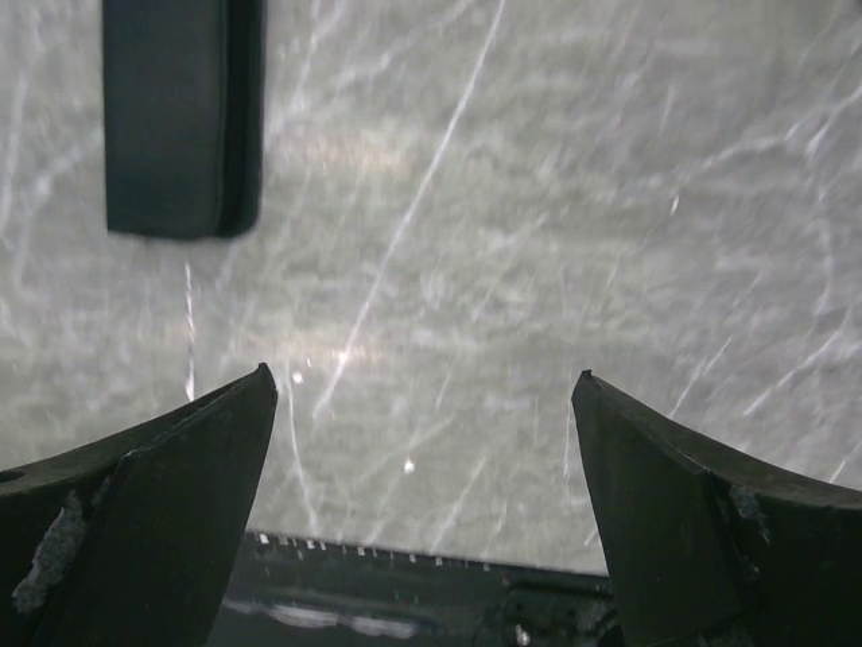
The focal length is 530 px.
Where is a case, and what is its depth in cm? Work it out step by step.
Pixel: (182, 115)
Edges: (104, 119), (263, 119)
Apparent span = 263 - 104 = 159 px
Physical span: about 10.4 cm
Depth = focal length * physical span / apparent span = 530 * 10.4 / 159 = 34.7 cm
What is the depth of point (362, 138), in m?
0.359
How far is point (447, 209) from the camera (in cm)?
36.3
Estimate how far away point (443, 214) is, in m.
0.363
